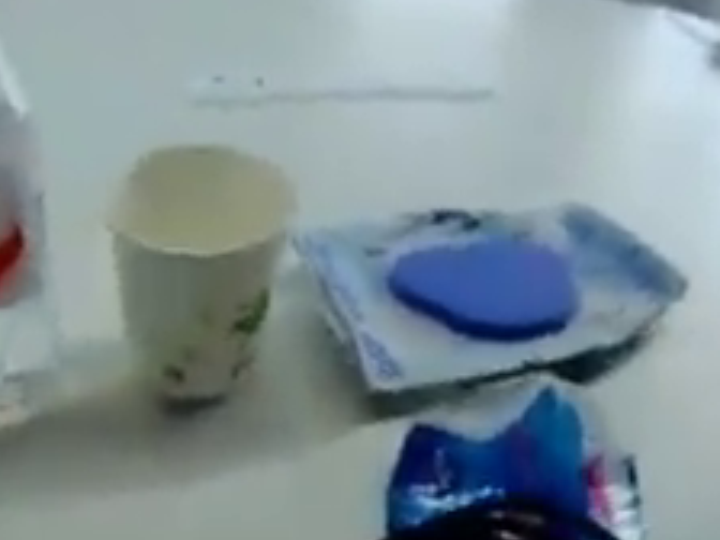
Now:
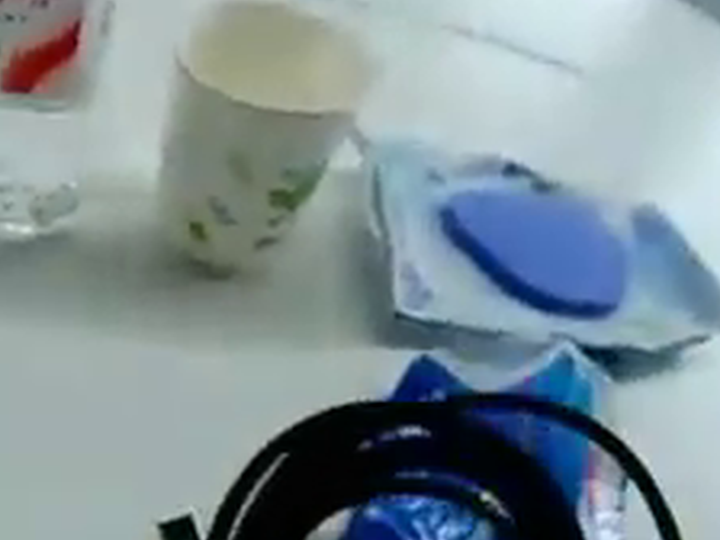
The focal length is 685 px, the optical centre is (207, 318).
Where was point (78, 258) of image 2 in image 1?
[70, 426]
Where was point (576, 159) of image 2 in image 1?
[498, 182]
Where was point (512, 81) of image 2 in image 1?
[417, 128]
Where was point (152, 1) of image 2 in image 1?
[65, 155]
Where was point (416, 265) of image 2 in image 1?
[378, 339]
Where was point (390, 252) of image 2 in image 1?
[351, 335]
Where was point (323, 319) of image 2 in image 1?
[309, 419]
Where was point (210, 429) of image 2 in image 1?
out of view
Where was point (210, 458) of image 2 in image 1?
out of view
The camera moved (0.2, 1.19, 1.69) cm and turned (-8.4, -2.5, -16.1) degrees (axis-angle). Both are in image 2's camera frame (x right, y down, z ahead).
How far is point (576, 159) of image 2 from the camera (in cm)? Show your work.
Same point in image 1: (498, 182)
Lens distortion: too large to triangulate
Depth ≈ 38.7 cm
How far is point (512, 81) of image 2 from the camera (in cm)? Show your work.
Same point in image 1: (417, 128)
Lens distortion: too large to triangulate
Depth ≈ 43.3 cm
